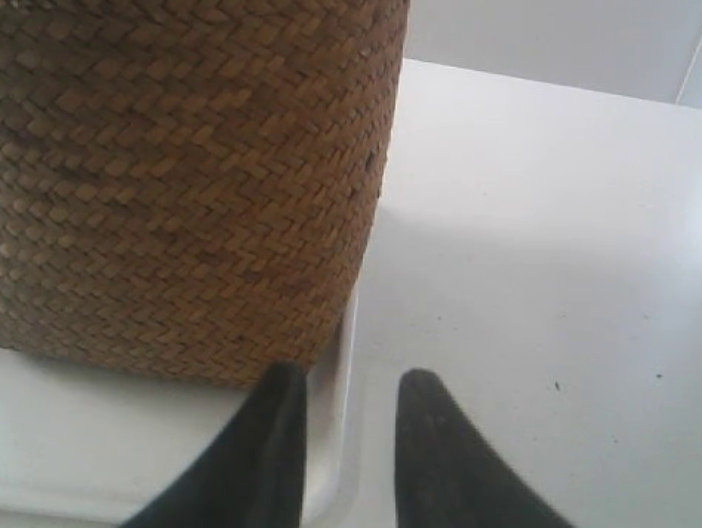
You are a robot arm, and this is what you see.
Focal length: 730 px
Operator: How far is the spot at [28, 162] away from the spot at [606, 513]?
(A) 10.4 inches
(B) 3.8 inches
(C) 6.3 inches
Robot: (A)
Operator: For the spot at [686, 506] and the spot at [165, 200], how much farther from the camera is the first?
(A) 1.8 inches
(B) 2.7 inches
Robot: (B)
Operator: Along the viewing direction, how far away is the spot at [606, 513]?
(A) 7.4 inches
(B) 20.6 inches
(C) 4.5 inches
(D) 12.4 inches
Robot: (D)
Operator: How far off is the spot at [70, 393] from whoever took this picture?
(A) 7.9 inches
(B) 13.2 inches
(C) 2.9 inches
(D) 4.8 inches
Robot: (B)
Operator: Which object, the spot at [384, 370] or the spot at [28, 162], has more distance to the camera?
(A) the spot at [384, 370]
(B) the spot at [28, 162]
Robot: (A)
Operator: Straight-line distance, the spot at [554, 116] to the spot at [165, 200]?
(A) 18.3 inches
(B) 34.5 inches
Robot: (A)
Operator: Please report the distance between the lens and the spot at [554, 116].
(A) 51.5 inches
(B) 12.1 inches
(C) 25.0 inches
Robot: (C)
